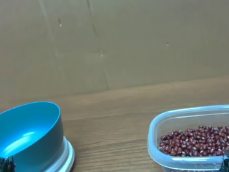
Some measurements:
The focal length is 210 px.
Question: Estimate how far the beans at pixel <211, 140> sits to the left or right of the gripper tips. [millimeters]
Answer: 133mm to the right

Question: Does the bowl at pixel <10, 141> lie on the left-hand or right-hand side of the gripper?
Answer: left

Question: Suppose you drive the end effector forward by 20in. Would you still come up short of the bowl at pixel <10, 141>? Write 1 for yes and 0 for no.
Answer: 0

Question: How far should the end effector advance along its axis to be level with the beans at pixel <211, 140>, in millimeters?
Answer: roughly 173mm

